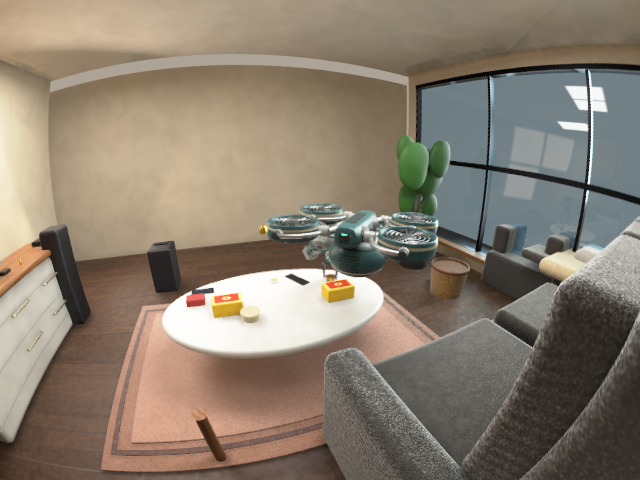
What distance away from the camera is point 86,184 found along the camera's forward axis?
2.933 m

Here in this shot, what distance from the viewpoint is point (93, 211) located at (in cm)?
308.4

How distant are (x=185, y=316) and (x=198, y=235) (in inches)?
105.15

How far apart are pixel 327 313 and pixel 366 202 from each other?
3.451 m

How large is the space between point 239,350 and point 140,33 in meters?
2.957

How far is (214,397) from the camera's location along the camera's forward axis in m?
1.338

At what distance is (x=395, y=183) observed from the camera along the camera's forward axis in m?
4.823

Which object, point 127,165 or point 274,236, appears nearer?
point 274,236

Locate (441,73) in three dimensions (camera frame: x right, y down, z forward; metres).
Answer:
(1.701, -2.331, 3.089)

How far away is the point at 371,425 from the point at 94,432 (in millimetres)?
1542

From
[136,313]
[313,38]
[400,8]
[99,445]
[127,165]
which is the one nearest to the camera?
[99,445]

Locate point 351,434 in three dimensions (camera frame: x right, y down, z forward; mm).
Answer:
(109, 672, 779)

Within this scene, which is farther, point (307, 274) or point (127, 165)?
point (127, 165)

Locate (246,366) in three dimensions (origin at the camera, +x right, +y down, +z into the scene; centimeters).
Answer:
(-48.1, 82.8, 162.2)

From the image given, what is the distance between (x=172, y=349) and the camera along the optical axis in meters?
1.694

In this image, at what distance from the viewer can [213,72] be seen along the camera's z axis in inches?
125.80

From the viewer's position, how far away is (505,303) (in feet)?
7.602

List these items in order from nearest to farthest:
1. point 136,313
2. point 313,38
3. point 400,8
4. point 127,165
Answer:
point 400,8 → point 136,313 → point 313,38 → point 127,165

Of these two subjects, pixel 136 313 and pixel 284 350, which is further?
pixel 136 313

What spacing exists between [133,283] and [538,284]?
14.219 ft

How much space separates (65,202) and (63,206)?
7.6cm

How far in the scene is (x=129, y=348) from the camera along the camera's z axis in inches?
64.11

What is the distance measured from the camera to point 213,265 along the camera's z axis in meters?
3.252
